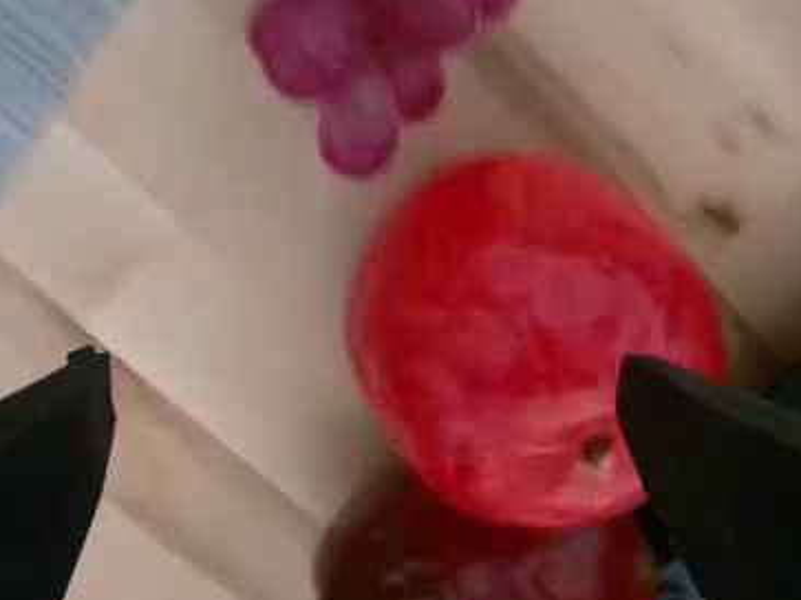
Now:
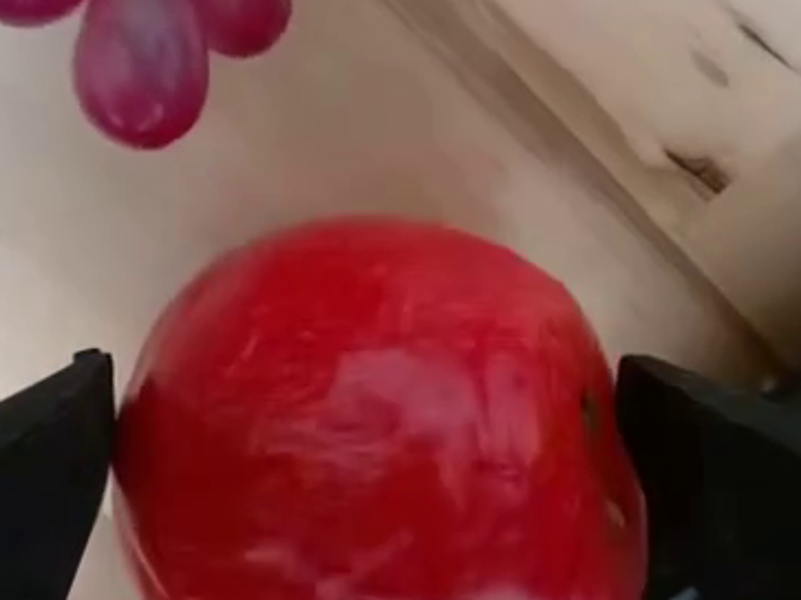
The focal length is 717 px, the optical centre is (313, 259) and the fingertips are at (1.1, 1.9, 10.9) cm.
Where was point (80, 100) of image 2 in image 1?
[320, 148]
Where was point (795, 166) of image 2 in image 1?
[792, 215]
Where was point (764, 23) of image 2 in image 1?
[768, 112]
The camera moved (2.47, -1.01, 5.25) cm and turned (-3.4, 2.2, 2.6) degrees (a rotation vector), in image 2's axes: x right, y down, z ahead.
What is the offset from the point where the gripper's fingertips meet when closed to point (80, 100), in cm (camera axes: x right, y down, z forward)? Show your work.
Match in image 1: (320, 148)
Lens distortion: small
With the camera's turn undone = (320, 148) rotated by (3.4, -2.2, -2.6) degrees = (286, 104)
Parallax in x = 286 - 80 = 206 px
Pixels from centre = 286 - 313 = -27 px
Depth = (focal length * move right - pixels from centre * move ahead) / parallax = (717 * 2.47 - (-27) * 5.25) / 206 = (1770.99 - (-141.75)) / 206 = 1912.74 / 206 = 9.3 cm
Right of the camera = (x - centre x) * depth / focal length = (80 - 313) * 9.3 / 717 = -3.0 cm
Down from the camera = (y - centre y) * depth / focal length = (100 - 259) * 9.3 / 717 = -2.1 cm
Offset = (right, down, depth) - fingertips = (-3.0, -2.1, 9.3) - (1.1, 1.9, 10.9) = (-4.1, -4.0, -1.6) cm
Between the fingers? no
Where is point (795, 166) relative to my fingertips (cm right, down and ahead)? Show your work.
Match in image 1: (792, 215)
Lens distortion: small
With the camera's turn undone = (792, 215) rotated by (3.4, -2.2, -2.6) degrees = (753, 153)
Parallax in x = 753 - 795 = -42 px
Pixels from centre = 753 - 313 = 440 px
Depth = (focal length * move right - pixels from centre * move ahead) / parallax = (717 * 2.47 - 440 * 5.25) / (-42) = (1770.99 - 2310) / (-42) = -539.01 / (-42) = 12.8 cm
Right of the camera = (x - centre x) * depth / focal length = (795 - 313) * 12.8 / 717 = 8.6 cm
Down from the camera = (y - centre y) * depth / focal length = (166 - 259) * 12.8 / 717 = -1.7 cm
Offset = (right, down, depth) - fingertips = (8.6, -1.7, 12.8) - (1.1, 1.9, 10.9) = (7.5, -3.6, 1.9) cm
Between the fingers? no
